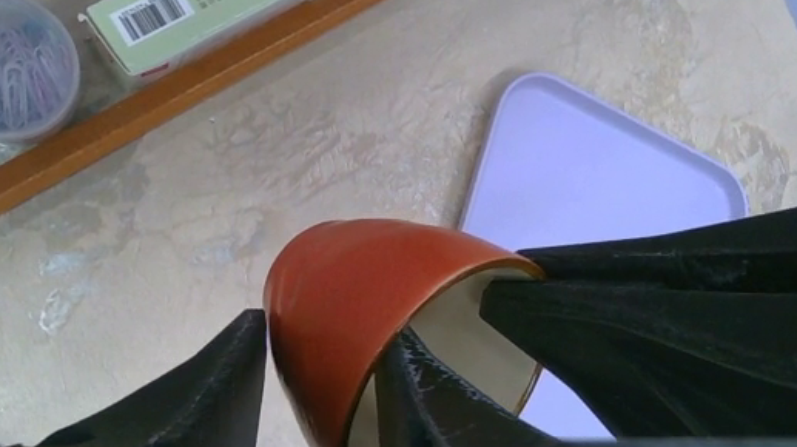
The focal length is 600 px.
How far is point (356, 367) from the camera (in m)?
0.113
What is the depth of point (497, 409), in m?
0.084
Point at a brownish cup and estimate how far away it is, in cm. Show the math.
Pixel: (350, 282)
Opposite edges: (301, 422), (492, 245)
Size in the image = sqrt((492 - 301)^2 + (422 - 245)^2) = 260 px
Real size: about 5.6 cm
Distance = focal length * real size / size in the image = 600 * 5.6 / 260 = 12.9 cm
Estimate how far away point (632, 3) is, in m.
0.422
